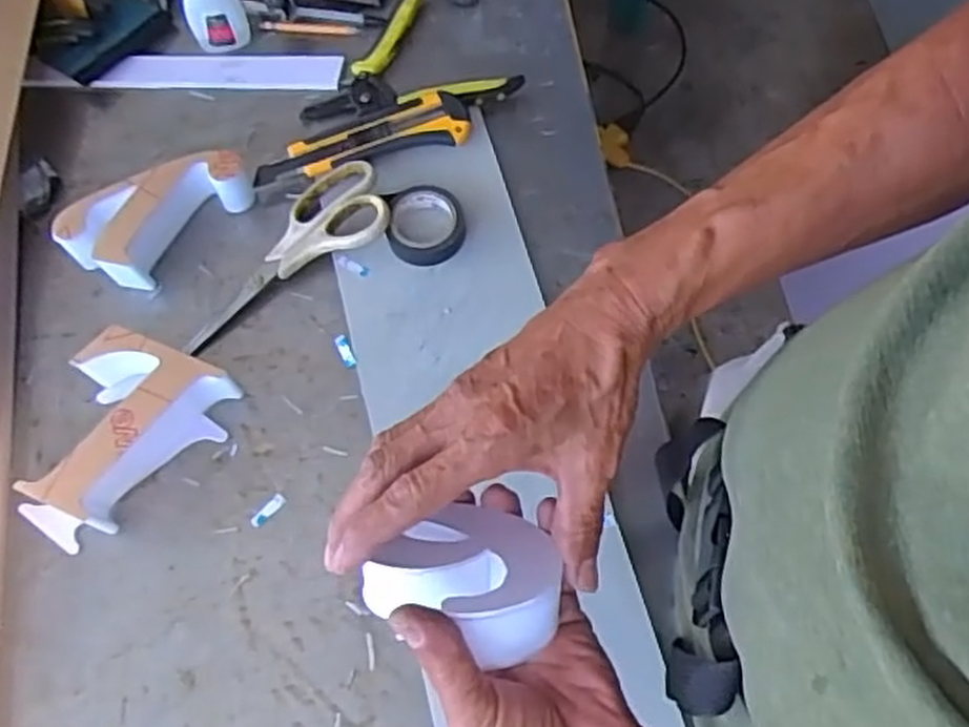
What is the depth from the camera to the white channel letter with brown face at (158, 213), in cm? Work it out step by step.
Opposite edges: (70, 254), (248, 172)
Actual size across the view ≈ 14.5 cm
Apparent size = √((248 − 70)² + (254 − 172)²) = 196 px
Focal length ≈ 840 px
Depth = focal length × actual size / apparent size = 840 × 14.5 / 196 = 62.1 cm
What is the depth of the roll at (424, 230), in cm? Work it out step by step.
Opposite edges: (426, 185), (426, 266)
Actual size across the view ≈ 5.9 cm
Apparent size = 266 − 185 = 81 px
Depth = focal length × actual size / apparent size = 840 × 5.9 / 81 = 61.2 cm
